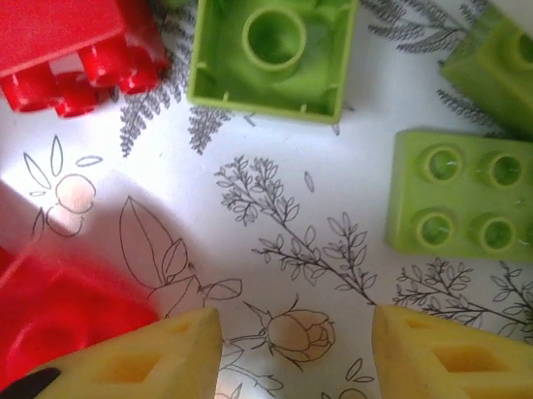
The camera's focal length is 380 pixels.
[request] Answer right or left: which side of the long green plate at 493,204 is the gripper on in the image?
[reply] Left.
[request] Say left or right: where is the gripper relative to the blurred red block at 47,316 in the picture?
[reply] Right.
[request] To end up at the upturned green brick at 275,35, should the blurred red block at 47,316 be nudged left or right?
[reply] Right.
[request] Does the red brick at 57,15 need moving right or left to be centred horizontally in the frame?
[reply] Right.
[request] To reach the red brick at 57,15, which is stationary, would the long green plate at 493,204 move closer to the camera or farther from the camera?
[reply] Closer.
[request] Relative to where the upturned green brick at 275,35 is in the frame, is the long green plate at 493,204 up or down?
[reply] Down.
